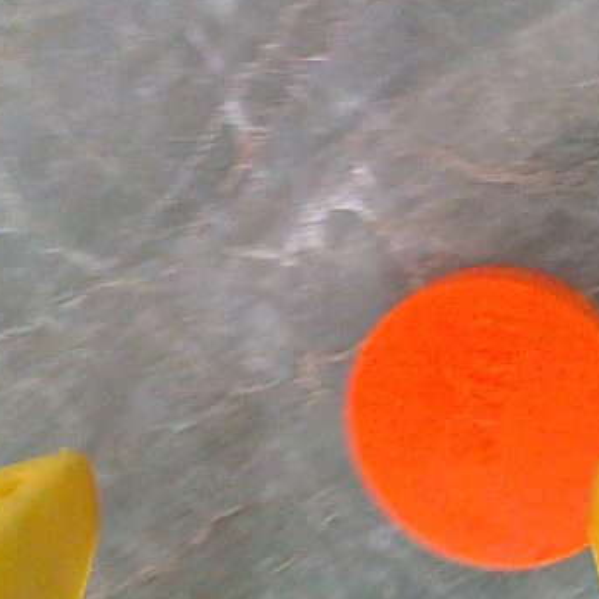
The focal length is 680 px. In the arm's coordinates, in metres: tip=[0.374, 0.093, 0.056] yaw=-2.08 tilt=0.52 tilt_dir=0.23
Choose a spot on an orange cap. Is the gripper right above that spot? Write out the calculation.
Orange cap: pixel (494, 385)
Where the gripper would land: (402, 419)
Offset right in the image ~ 0.016 m
Offset up in the image ~ 0.008 m
Image right, in the arm's axes = (cos(yaw), sin(yaw)) = (cos(-2.08), sin(-2.08)) = (-0.487, -0.873)
Image up, in the arm's axes = (-sin(yaw), cos(yaw)) = (0.873, -0.487)
Move = offset right * image right + offset up * image up = 0.016 * (-0.487, -0.873) + 0.008 * (0.873, -0.487) = (-0.001, -0.018) m
Goal = tip + move = (0.374, 0.093) + (-0.001, -0.018) = (0.373, 0.075) m
Distance to move = sqrt((-0.001)**2 + (-0.018)**2) = 0.018 m
Lined up (within 0.02 m)? 0.018 < 0.02, so yes
